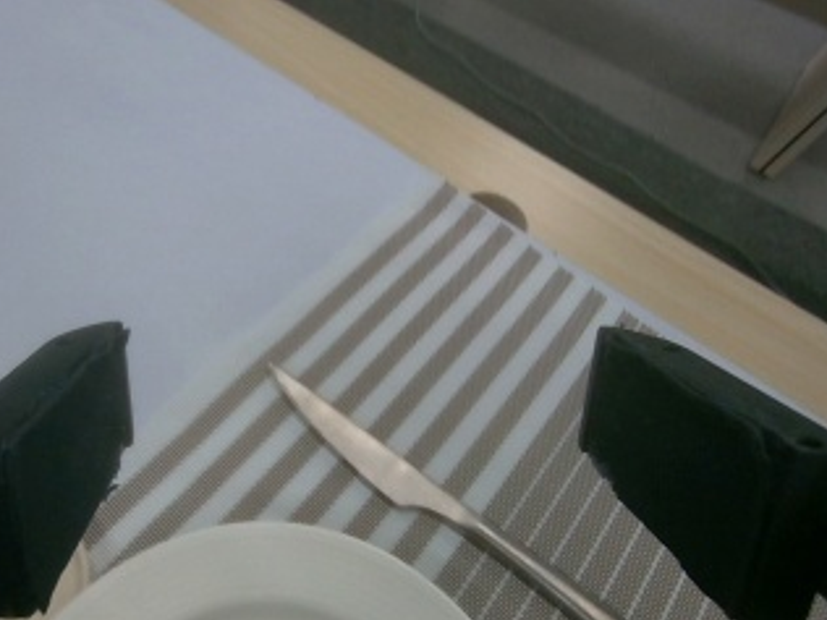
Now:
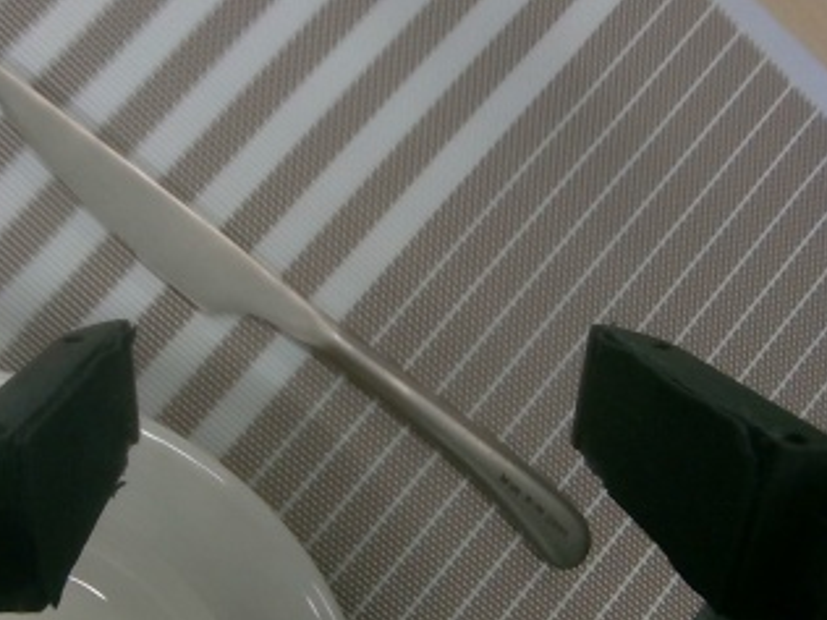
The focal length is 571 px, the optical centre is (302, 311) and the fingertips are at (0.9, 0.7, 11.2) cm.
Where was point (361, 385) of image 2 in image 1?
[499, 559]
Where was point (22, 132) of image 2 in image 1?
[291, 404]
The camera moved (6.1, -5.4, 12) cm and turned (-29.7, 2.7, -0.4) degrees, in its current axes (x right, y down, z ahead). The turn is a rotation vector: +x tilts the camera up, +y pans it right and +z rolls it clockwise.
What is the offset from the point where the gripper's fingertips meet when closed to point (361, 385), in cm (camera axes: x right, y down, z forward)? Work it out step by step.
Match in image 1: (499, 559)
Lens distortion: small
With the camera's turn undone = (499, 559) rotated by (29.7, -2.7, 0.4) degrees = (454, 249)
Shift in y = 249 − 385 = -136 px
Pixels from centre = 249 − 311 = -62 px
Depth = (focal length × move down − pixels from centre × move ahead) / shift = (571 × (-5.4) − (-62) × 12) / (-136) = (-3083.4 − (-744)) / (-136) = -2339.4 / (-136) = 17.2 cm
Right of the camera = (x − centre x) × depth / focal length = (361 − 302) × 17.2 / 571 = 1.8 cm
Down from the camera = (y − centre y) × depth / focal length = (385 − 311) × 17.2 / 571 = 2.2 cm
Offset = (right, down, depth) − fingertips = (1.8, 2.2, 17.2) − (0.9, 0.7, 11.2) = (0.9, 1.5, 6.0) cm
If I closed now, would that point be between the fingertips? no
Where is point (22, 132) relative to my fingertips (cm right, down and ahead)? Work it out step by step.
Match in image 1: (291, 404)
Lens distortion: small
With the camera's turn undone = (291, 404) rotated by (29.7, -2.7, 0.4) degrees = (263, 98)
Shift in x = 263 − 22 = 241 px
Pixels from centre = 263 − 302 = -39 px
Depth = (focal length × move right − pixels from centre × move ahead) / shift = (571 × 6.1 − (-39) × 12) / 241 = (3483.1 − (-468)) / 241 = 3951.1 / 241 = 16.4 cm
Right of the camera = (x − centre x) × depth / focal length = (22 − 302) × 16.4 / 571 = -8.0 cm
Down from the camera = (y − centre y) × depth / focal length = (132 − 311) × 16.4 / 571 = -5.1 cm
Offset = (right, down, depth) − fingertips = (-8.0, -5.1, 16.4) − (0.9, 0.7, 11.2) = (-8.9, -5.8, 5.2) cm
If I closed now, would that point be between the fingertips? no
